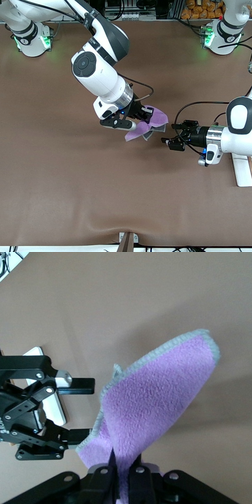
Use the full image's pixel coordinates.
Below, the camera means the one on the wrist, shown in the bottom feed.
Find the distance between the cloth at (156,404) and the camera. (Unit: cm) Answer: About 13.0 centimeters.
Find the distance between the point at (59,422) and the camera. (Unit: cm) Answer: About 60.6 centimeters.
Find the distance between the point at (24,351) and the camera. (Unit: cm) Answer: About 66.6 centimeters.
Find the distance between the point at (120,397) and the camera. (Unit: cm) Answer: About 13.4 centimeters.
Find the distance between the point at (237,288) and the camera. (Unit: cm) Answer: About 31.4 centimeters.
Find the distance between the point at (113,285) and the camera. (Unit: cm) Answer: About 44.3 centimeters.
